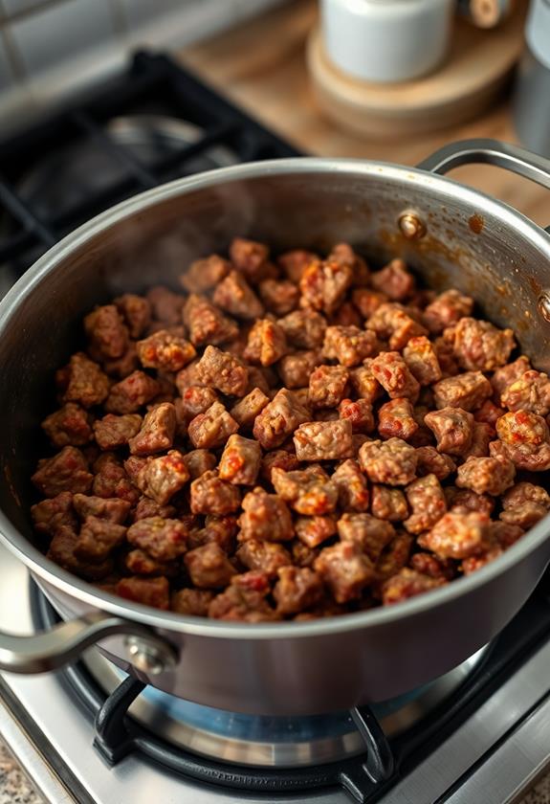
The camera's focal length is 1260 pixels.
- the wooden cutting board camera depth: 98.3 cm.
